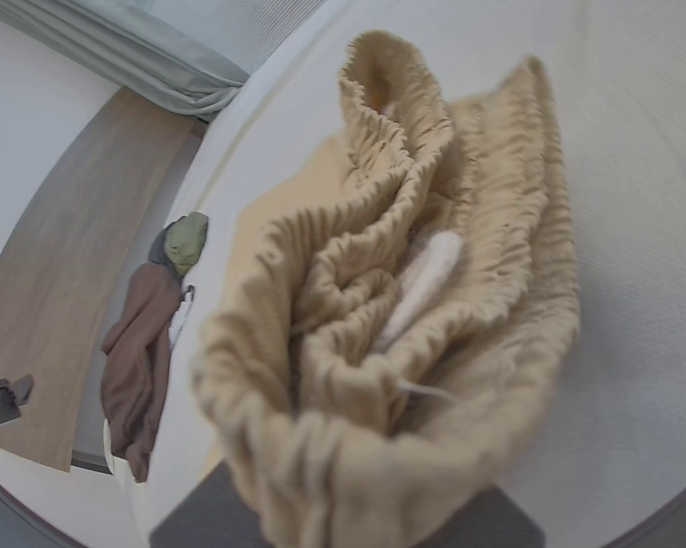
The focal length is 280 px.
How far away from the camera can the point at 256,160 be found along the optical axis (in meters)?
0.388

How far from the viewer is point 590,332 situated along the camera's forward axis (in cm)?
7.5

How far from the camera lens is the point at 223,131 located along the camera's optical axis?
787 mm

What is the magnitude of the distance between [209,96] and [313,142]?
112.0 cm

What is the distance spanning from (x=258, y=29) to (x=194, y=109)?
44.6 centimetres

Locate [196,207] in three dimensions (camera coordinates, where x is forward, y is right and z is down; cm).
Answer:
(57.2, -32.6, -13.9)

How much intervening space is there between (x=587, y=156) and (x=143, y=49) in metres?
1.430

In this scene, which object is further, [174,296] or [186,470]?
[174,296]

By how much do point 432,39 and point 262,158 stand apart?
268 millimetres

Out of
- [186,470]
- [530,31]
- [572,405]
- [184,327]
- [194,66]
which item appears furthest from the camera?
[194,66]

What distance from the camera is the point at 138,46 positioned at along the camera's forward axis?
29.87 inches

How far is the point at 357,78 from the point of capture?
0.131 m

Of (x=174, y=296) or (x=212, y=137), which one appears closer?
(x=174, y=296)

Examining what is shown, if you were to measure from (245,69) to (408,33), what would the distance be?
3.872 feet

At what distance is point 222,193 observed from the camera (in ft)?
1.511

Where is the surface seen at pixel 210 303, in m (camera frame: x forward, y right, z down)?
(0.324, -0.158, 0.038)

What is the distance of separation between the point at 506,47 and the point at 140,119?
136.1 cm

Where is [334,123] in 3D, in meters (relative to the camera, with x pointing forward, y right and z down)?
(0.255, -0.009, -0.148)

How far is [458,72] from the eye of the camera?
151 millimetres

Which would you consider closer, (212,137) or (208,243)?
(208,243)

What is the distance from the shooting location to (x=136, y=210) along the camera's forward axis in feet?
2.859

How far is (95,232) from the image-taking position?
0.753 metres

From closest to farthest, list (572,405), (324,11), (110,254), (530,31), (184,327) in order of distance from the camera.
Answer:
(572,405)
(530,31)
(184,327)
(324,11)
(110,254)
